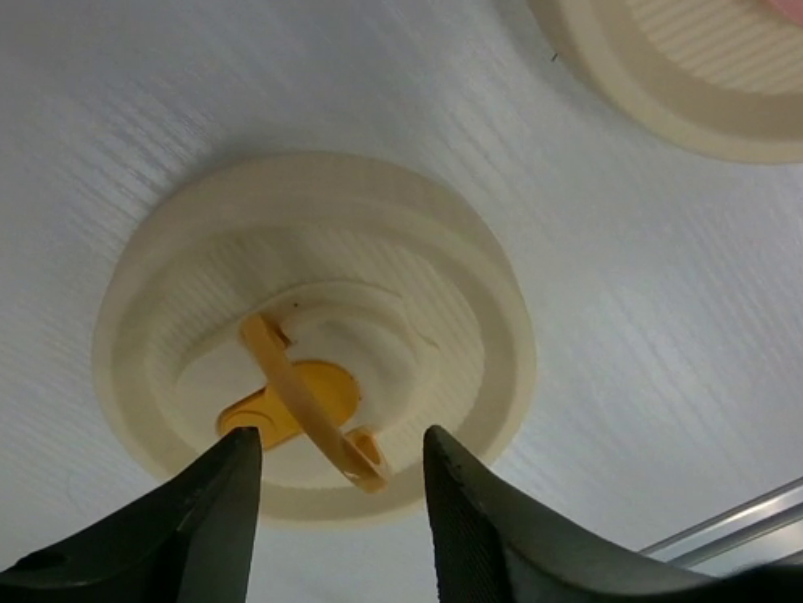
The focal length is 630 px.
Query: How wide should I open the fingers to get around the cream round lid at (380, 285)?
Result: About 4.5 in across.
